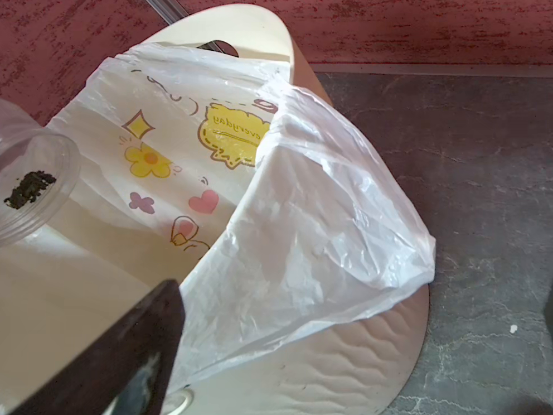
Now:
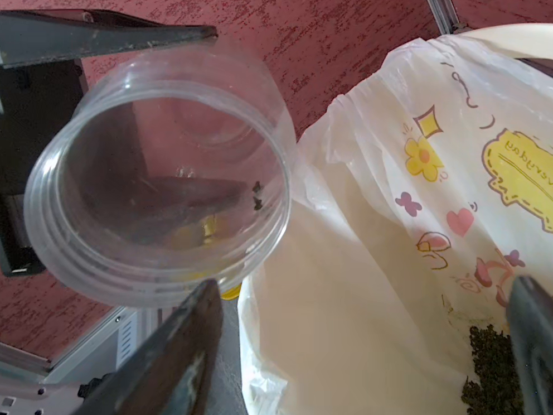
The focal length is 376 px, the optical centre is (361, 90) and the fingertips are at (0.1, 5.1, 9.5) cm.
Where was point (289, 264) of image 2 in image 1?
out of view
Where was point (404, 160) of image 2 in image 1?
[127, 167]
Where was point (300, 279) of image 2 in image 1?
out of view
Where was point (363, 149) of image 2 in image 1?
[80, 174]
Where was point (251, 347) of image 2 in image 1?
out of view
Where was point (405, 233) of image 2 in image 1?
[153, 234]
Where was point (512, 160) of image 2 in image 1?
[223, 131]
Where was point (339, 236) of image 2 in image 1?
[65, 258]
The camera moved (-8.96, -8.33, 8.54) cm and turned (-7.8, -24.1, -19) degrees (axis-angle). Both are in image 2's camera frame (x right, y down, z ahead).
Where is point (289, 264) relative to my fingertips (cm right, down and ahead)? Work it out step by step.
In image 1: out of view, so can't triangulate
Depth ≈ 25.1 cm
Right of the camera ≈ -4.8 cm
Down from the camera ≈ 10.8 cm
From the fingertips = (right, down, depth) − fingertips = (-4.8, 10.8, 25.1) − (0.1, 5.1, 9.5) = (-4.9, 5.7, 15.6) cm
Would closing now pinch that exact spot? no
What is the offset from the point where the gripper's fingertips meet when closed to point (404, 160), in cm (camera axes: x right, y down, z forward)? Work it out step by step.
In image 1: (127, 167)
Lens distortion: small
Without the rotation = (127, 167) rotated by (7.8, 24.1, 19) degrees = (306, 64)
Shift in x = 306 − 404 = -98 px
Pixels from centre = 306 − 361 = -55 px
Depth = (focal length × move right − pixels from centre × move ahead) ÷ shift = (376 × (-8.96) − (-55) × 8.54) ÷ (-98) = (-3368.96 − (-469.7)) ÷ (-98) = -2899.26 ÷ (-98) = 29.6 cm
Right of the camera ≈ 3.4 cm
Down from the camera ≈ 5.1 cm
From the fingertips = (right, down, depth) − fingertips = (3.4, 5.1, 29.6) − (0.1, 5.1, 9.5) = (3.3, 0.0, 20.1) cm
Would closing now pinch that exact spot? no
